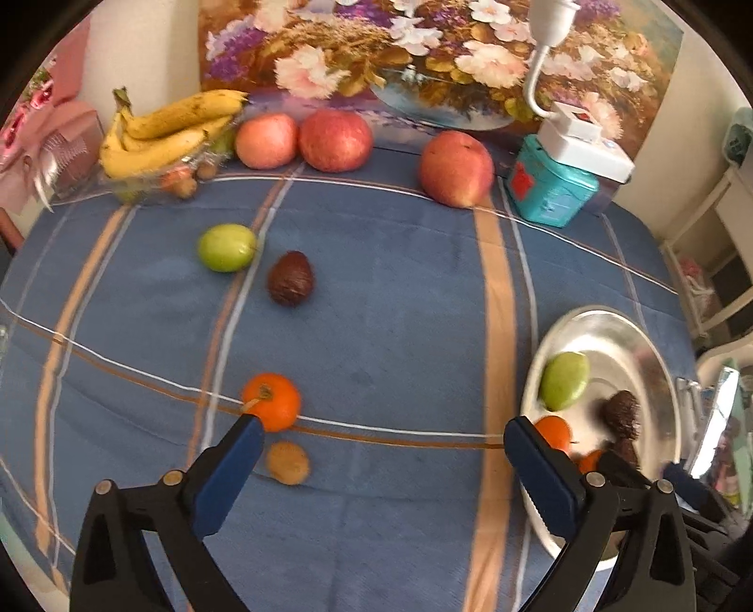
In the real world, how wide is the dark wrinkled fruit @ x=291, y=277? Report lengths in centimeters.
roughly 3.6 centimeters
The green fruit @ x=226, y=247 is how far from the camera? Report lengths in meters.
Estimated at 0.186 meters.
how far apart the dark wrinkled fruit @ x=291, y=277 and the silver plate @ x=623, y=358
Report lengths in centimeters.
I get 31.1 centimeters.
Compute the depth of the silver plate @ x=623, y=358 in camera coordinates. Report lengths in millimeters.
It's roughly 214 millimeters from the lens.
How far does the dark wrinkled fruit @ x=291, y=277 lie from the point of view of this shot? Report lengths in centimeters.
Roughly 18.4 centimeters.
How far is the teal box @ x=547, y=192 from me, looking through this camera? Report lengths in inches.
Depth: 9.2 inches.
